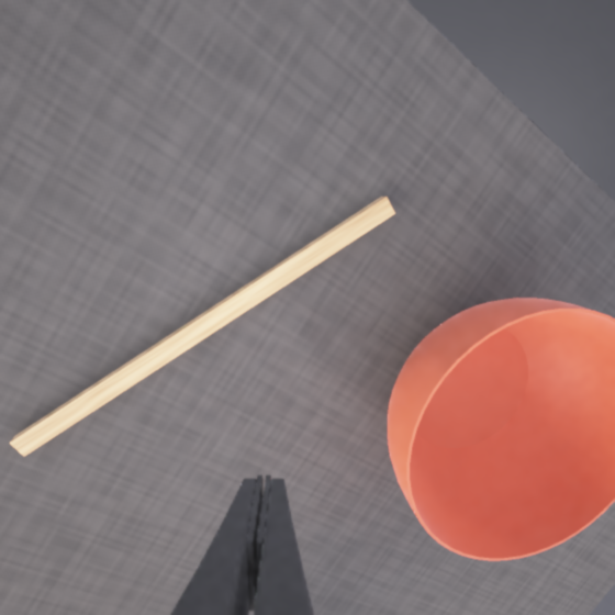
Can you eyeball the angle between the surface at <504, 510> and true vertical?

~16°

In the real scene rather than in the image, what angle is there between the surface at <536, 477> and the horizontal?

~67°

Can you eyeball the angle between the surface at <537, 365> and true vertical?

~46°

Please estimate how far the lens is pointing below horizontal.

~70°

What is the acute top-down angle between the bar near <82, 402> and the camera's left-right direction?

~31°

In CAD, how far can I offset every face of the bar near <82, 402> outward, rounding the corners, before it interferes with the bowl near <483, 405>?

~71 mm

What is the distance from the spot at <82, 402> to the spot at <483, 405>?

~269 mm

